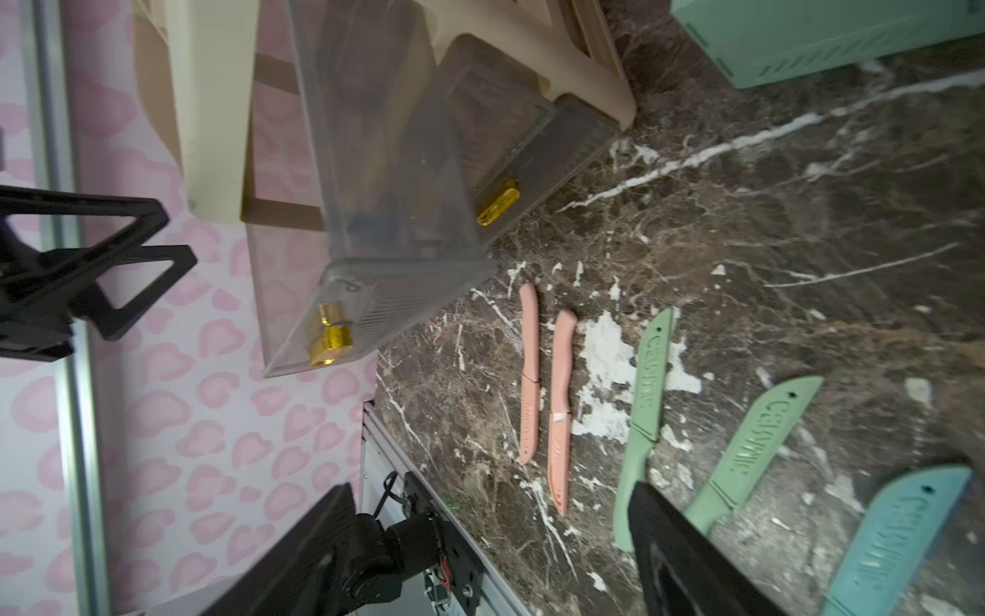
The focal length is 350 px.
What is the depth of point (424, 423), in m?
0.52
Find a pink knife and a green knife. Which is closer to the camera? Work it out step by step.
Pink knife: pixel (559, 435), depth: about 30.8 cm
Green knife: pixel (654, 343), depth: about 24.2 cm
Comparison: 24.2 < 30.8
Closer to the camera: green knife
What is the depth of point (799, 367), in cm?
18.5
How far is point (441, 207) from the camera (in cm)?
13.2
